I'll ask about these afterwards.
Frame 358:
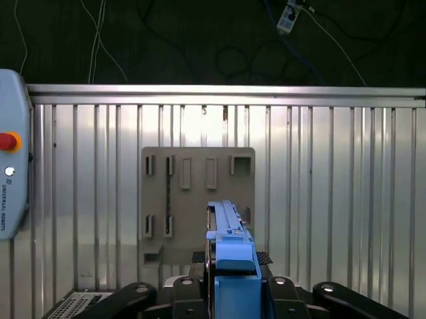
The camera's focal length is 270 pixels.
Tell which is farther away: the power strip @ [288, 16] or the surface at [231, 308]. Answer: power strip @ [288, 16]
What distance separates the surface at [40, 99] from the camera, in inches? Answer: 19.2
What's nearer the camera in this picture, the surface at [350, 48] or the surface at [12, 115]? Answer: surface at [12, 115]
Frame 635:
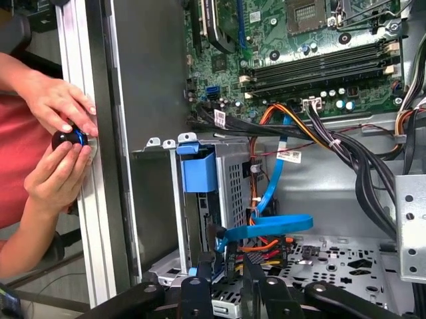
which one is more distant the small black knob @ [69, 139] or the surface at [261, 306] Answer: small black knob @ [69, 139]
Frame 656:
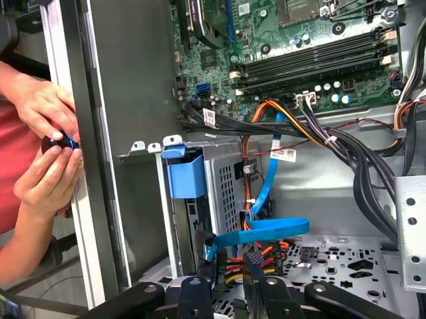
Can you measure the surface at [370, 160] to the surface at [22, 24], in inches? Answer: 87.7
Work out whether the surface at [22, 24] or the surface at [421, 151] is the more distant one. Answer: surface at [22, 24]
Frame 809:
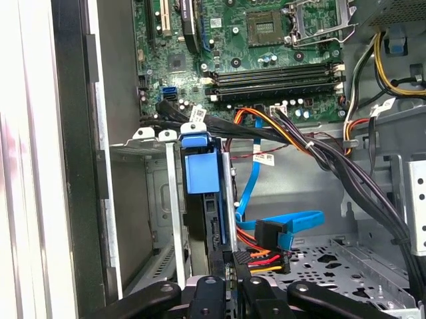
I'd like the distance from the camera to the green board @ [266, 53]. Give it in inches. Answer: 12.4
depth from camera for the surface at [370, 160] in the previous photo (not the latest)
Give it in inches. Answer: 8.0
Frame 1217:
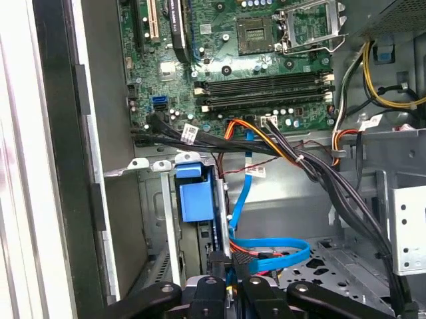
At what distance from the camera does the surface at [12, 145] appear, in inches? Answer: 6.5
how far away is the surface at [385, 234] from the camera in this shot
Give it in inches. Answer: 8.4
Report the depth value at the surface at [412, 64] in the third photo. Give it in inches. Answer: 9.3
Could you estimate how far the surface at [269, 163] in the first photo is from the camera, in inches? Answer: 19.5
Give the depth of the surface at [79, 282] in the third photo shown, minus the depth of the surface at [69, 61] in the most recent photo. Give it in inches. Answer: 65.8
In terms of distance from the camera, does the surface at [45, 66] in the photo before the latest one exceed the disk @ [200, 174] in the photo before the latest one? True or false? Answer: true
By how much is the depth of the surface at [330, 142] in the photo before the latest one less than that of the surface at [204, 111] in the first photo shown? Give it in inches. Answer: 7.1
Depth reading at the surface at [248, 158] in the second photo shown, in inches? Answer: 10.8
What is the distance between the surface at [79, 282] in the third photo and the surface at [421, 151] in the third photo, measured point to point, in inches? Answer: 84.2
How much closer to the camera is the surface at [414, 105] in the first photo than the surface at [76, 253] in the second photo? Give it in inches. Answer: 32.8
